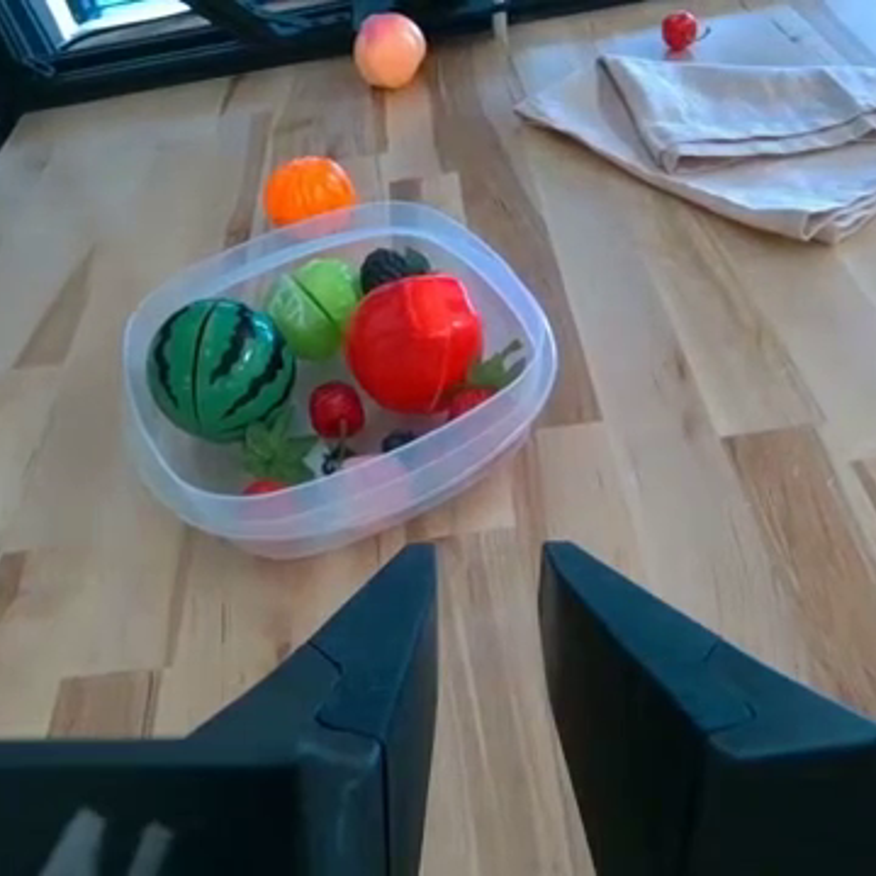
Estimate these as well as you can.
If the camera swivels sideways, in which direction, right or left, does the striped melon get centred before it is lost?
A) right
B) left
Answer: B)
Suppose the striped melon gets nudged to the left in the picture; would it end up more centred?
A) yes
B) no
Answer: B)
